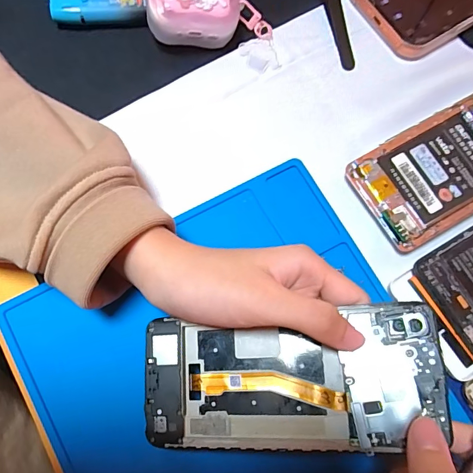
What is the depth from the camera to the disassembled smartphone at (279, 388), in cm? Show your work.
Edge pixels: (145, 394), (446, 374)
Actual span across the view ≈ 15.6 cm
Span in the image = √((446 - 145)² + (394 - 374)²) = 302 px
Focal length ≈ 390 px
Depth = focal length · actual span / span in the image = 390 · 15.6 / 302 = 20.1 cm
